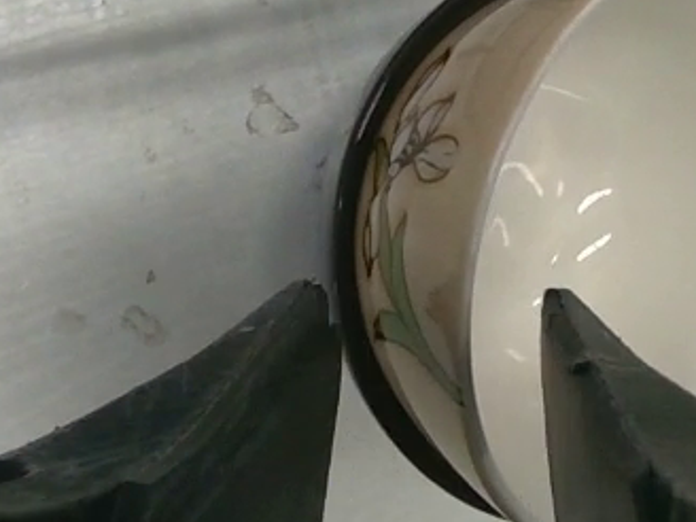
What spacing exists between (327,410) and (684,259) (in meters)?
0.12

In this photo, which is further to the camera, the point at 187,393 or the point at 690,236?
the point at 690,236

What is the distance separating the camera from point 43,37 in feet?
0.71

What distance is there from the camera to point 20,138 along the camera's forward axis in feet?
0.72

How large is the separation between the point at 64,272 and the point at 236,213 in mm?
42

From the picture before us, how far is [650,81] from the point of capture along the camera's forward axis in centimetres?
20.8

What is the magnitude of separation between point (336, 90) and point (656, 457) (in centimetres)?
17.3

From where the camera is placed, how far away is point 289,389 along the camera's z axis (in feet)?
0.36

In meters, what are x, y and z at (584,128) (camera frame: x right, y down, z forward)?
(0.059, -0.033, 0.222)

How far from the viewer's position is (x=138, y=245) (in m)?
0.23

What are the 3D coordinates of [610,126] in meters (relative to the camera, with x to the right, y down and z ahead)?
(0.065, -0.033, 0.220)

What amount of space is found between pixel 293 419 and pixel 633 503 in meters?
0.05

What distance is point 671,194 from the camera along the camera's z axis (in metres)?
0.22

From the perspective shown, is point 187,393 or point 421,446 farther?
point 421,446

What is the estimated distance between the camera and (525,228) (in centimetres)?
23.3

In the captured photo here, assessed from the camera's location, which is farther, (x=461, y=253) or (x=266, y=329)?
(x=461, y=253)

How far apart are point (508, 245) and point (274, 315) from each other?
11.6cm

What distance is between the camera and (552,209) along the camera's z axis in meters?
0.23

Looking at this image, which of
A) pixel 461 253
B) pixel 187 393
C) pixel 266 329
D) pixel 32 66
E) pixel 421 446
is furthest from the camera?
pixel 32 66

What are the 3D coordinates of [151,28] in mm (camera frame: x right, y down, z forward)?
(-46, -56, 223)

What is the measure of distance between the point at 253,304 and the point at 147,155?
45mm

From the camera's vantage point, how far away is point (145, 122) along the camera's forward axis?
22.6 centimetres

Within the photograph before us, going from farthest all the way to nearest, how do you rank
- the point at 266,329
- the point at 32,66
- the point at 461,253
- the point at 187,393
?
the point at 32,66
the point at 461,253
the point at 266,329
the point at 187,393
